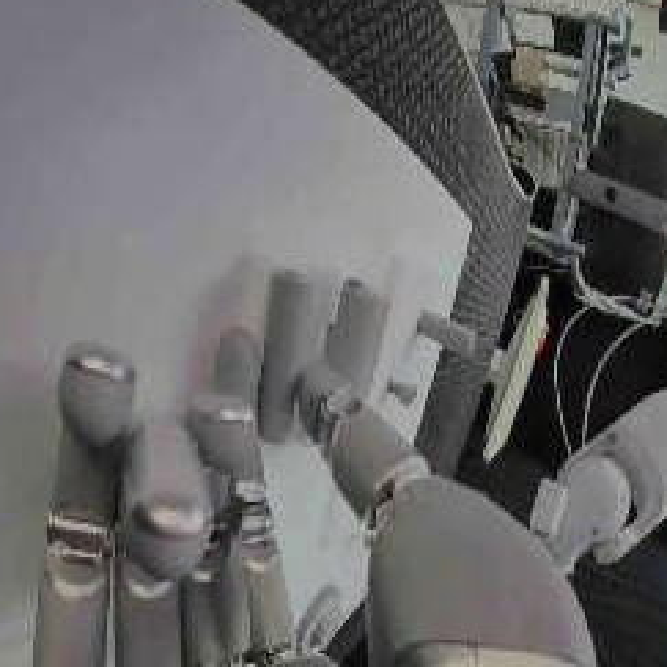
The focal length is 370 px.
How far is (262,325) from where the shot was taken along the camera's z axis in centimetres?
14.6

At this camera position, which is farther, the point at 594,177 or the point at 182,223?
the point at 594,177

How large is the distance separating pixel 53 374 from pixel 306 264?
0.105 metres

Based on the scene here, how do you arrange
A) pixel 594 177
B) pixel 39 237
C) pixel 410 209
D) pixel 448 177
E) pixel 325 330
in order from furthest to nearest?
pixel 594 177 > pixel 448 177 > pixel 410 209 > pixel 325 330 > pixel 39 237

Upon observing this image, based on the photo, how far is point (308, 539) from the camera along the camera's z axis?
22.8 cm

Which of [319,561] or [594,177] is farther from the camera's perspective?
[594,177]

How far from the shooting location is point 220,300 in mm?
127

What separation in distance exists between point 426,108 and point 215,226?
0.561 ft

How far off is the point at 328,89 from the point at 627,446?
0.433 meters

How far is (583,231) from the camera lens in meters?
1.071

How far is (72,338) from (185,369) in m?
0.041

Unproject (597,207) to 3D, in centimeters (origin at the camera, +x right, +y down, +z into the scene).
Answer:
(81.2, -35.5, 99.7)

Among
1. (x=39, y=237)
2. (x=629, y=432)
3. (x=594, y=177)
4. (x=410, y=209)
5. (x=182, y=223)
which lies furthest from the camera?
(x=594, y=177)

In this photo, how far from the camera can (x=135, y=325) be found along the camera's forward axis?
10.1cm

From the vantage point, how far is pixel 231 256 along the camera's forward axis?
4.99 inches

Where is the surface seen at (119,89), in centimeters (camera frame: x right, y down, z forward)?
(-5.4, -5.5, 8.3)

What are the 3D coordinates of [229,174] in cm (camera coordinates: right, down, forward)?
(-3.3, -4.4, 11.8)

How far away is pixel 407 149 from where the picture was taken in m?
0.209

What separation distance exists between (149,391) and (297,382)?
2.22 inches

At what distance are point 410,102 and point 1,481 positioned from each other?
0.779ft

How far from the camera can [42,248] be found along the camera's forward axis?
75 millimetres

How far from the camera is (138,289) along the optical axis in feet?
0.329

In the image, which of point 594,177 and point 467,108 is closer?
point 467,108
